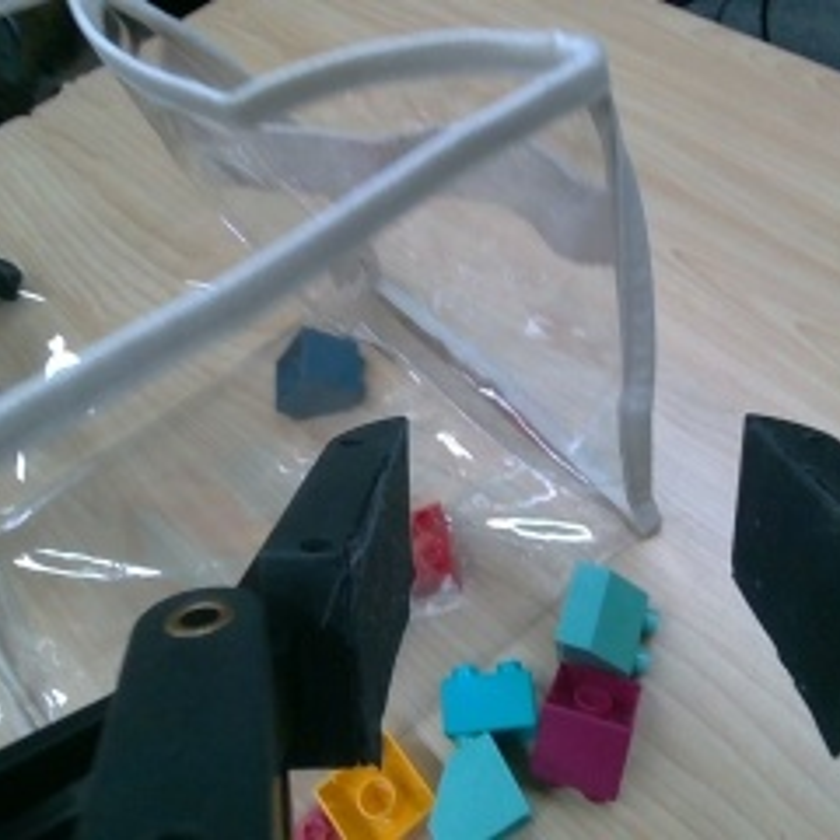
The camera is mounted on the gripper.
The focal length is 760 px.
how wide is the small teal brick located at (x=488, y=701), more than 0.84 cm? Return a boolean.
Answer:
true
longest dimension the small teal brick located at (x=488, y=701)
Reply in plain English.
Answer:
About 3.1 cm, I think.
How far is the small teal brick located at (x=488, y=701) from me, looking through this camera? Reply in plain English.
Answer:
About 26.0 cm from the camera.
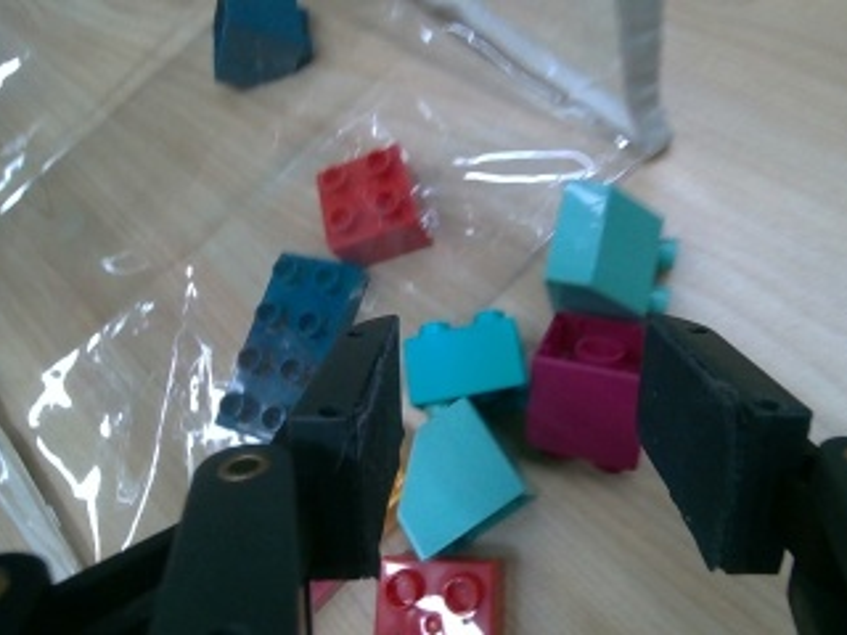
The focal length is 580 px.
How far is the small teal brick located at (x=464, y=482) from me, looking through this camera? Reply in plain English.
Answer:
About 14.3 cm from the camera.
